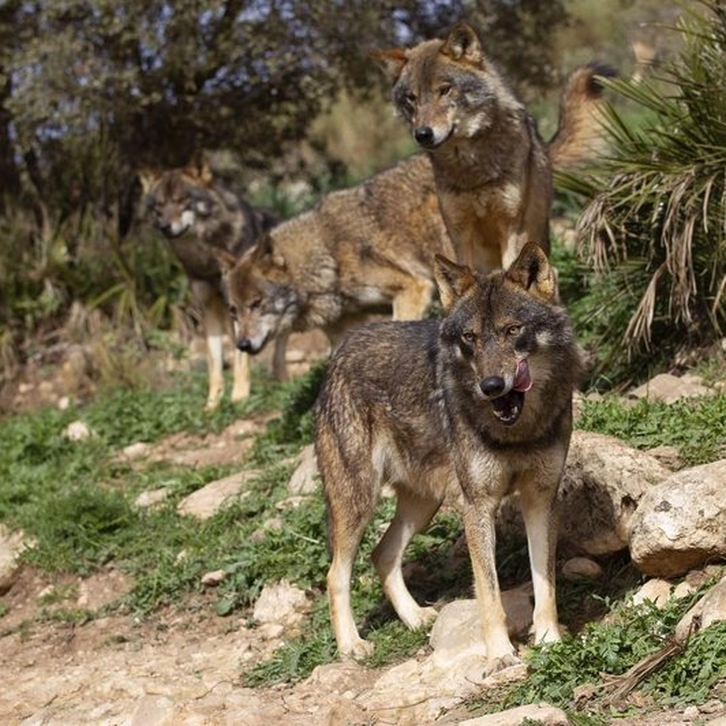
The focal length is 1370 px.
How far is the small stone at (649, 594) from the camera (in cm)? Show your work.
Opposite edges: (631, 596), (671, 596)
True span ≈ 19.8 cm
Span in the image = 671 − 631 = 40 px
Depth = focal length × true span / span in the image = 1370 × 19.8 / 40 = 678.1 cm
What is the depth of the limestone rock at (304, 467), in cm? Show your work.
Opposite edges: (306, 446), (305, 495)
True span ≈ 34.0 cm
Span in the image = √((306 − 305)² + (495 − 446)²) = 49 px
Depth = focal length × true span / span in the image = 1370 × 34.0 / 49 = 950.6 cm
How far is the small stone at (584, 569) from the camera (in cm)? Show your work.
Opposite edges: (560, 570), (602, 570)
True span ≈ 22.7 cm
Span in the image = 602 − 560 = 42 px
Depth = focal length × true span / span in the image = 1370 × 22.7 / 42 = 740.5 cm
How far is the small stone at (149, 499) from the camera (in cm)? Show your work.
Opposite edges: (133, 502), (169, 494)
True span ≈ 27.5 cm
Span in the image = √((169 − 133)² + (502 − 494)²) = 37 px
Depth = focal length × true span / span in the image = 1370 × 27.5 / 37 = 1018.2 cm
